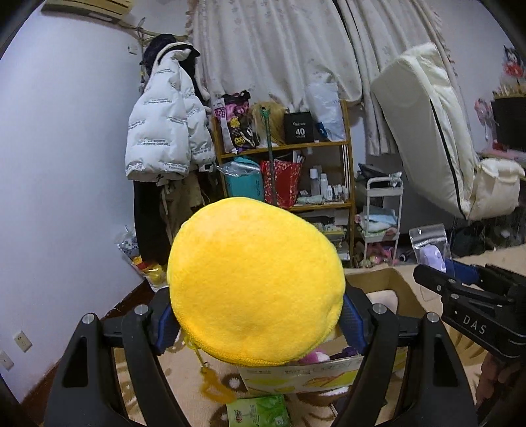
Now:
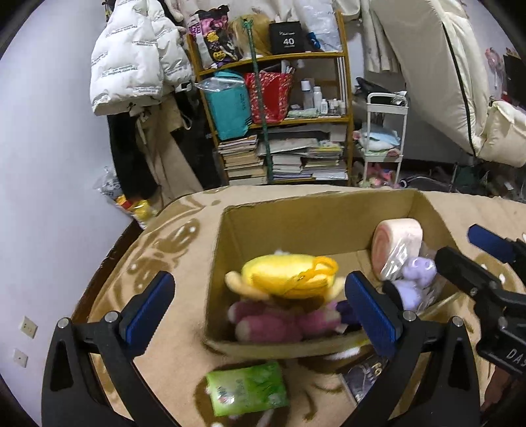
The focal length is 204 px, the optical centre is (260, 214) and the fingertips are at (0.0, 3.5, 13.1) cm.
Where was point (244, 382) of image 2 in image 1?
[255, 406]
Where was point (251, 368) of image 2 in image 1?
[261, 398]
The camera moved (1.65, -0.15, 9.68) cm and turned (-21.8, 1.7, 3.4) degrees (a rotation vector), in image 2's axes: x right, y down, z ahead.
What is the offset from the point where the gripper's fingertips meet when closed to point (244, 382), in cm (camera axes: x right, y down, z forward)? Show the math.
In image 1: (255, 406)
Lens distortion: too large to triangulate
Depth ≈ 14.6 cm
Right of the camera ≈ -1.6 cm
Down from the camera ≈ 16.3 cm
From the fingertips = (right, down, depth) − fingertips = (-1.6, 16.3, 14.6) − (0.0, 3.5, 13.1) = (-1.6, 12.8, 1.5) cm
Would the fingertips close on that exact spot? no
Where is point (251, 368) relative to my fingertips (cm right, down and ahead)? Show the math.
In image 1: (261, 398)
Lens distortion: too large to triangulate
Depth ≈ 16.0 cm
Right of the camera ≈ -0.9 cm
Down from the camera ≈ 15.4 cm
From the fingertips = (right, down, depth) − fingertips = (-0.9, 15.4, 16.0) − (0.0, 3.5, 13.1) = (-0.9, 11.9, 2.9) cm
Would the fingertips close on that exact spot? no
